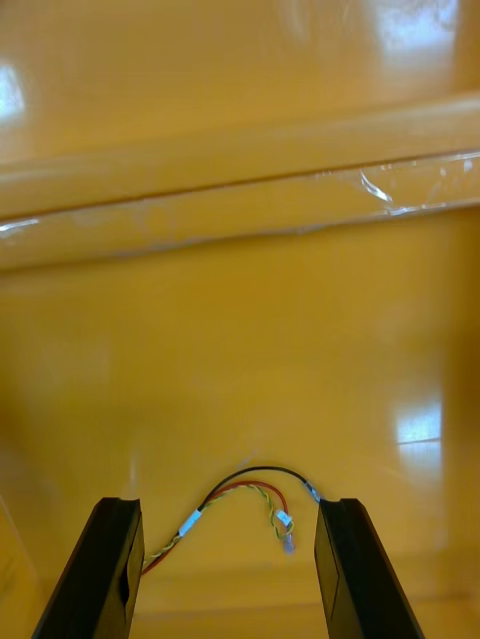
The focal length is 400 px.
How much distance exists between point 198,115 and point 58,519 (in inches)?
9.95

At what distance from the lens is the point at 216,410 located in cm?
22.1

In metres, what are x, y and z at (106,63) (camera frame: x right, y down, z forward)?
(-0.052, -0.107, 0.163)

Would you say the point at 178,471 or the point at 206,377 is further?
the point at 178,471

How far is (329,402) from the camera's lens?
218 mm

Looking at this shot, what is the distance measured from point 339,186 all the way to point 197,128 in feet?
0.28

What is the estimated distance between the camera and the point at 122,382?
21.6 centimetres

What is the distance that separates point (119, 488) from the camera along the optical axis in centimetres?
24.2

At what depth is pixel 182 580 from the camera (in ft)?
0.88

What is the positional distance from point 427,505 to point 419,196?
208mm

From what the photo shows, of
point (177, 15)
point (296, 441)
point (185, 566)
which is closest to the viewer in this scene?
point (177, 15)

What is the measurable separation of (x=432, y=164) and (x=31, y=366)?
208 millimetres

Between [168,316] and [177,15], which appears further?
[168,316]

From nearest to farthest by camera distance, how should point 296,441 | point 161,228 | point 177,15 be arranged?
point 161,228
point 177,15
point 296,441

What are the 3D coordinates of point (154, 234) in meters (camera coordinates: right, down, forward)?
(-0.024, -0.027, 0.124)

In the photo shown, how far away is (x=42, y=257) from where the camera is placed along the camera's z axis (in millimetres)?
127

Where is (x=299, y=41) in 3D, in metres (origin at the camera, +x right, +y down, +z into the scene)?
(0.028, -0.113, 0.159)

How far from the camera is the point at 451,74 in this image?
162 mm

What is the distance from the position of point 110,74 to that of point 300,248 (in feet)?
0.37

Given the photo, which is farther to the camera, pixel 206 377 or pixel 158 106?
pixel 206 377

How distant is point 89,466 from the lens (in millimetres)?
237

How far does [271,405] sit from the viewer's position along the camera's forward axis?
21.9 centimetres

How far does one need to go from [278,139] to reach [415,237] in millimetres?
103
